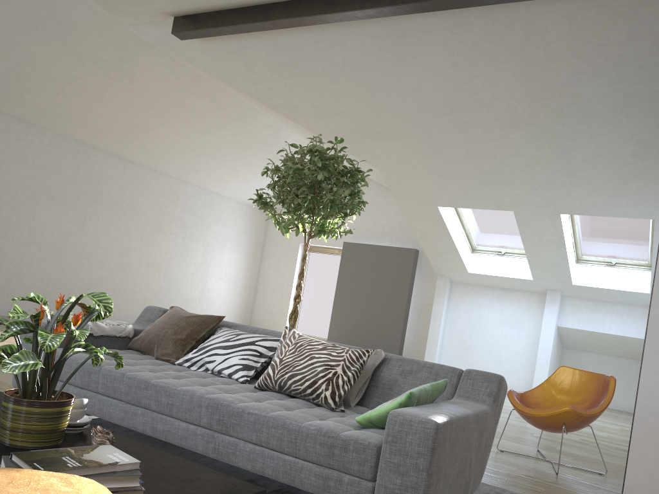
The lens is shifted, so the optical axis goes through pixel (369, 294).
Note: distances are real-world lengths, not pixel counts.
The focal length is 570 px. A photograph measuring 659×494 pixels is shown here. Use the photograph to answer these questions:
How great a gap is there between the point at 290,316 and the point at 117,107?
590 cm

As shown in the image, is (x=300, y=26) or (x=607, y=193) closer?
(x=300, y=26)

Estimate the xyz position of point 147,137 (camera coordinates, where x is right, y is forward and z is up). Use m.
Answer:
(-3.49, 9.01, 2.47)

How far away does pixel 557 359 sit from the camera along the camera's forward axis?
940 centimetres

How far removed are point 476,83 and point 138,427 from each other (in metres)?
4.50

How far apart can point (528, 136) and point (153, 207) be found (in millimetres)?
6882

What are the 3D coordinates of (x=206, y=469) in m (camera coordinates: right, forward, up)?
(-0.50, 1.75, -0.54)

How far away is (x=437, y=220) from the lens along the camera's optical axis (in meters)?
8.19

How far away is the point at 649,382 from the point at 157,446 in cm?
279

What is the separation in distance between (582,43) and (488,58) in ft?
2.73

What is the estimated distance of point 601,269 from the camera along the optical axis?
27.6 feet

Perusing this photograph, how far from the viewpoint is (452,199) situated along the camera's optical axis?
7571 mm

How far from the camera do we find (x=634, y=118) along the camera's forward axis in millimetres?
5344

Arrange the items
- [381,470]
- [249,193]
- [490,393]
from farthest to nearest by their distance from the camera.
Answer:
[249,193], [490,393], [381,470]

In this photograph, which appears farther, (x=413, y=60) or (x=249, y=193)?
(x=249, y=193)

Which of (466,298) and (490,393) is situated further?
(466,298)

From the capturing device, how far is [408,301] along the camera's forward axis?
1089cm

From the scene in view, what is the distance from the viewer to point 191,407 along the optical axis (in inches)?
101

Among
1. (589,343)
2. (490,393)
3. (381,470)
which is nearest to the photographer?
(381,470)

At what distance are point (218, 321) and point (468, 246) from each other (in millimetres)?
6272

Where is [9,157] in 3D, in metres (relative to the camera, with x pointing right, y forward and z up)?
(-4.99, 7.92, 1.90)

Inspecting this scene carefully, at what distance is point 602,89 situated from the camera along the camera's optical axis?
17.0ft

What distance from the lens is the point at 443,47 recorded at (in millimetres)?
5338
